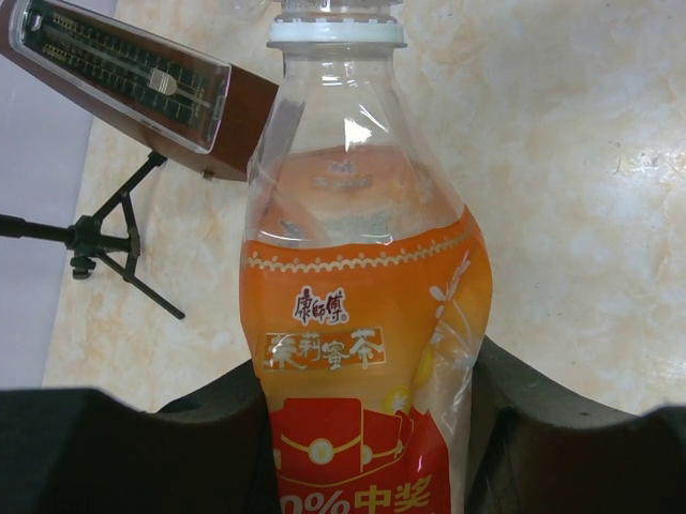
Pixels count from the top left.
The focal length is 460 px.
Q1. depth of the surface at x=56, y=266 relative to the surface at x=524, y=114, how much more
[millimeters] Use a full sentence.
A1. With the surface at x=524, y=114 set to zero depth, the surface at x=56, y=266 sits at 289 millimetres.

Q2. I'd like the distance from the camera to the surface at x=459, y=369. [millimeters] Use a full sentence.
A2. Measured from the camera, the surface at x=459, y=369 is 92 millimetres away.

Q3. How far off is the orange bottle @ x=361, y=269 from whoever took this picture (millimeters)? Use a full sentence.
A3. From the lens, the orange bottle @ x=361, y=269 is about 84 millimetres away.

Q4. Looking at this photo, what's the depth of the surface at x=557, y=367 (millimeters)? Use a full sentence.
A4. The distance between the lens and the surface at x=557, y=367 is 282 millimetres.

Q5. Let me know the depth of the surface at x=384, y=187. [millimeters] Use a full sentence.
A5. Relative to the camera, the surface at x=384, y=187 sits at a depth of 91 millimetres.

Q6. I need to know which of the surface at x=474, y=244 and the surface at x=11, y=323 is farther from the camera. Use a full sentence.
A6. Between the surface at x=474, y=244 and the surface at x=11, y=323, the one lying at greater depth is the surface at x=11, y=323.

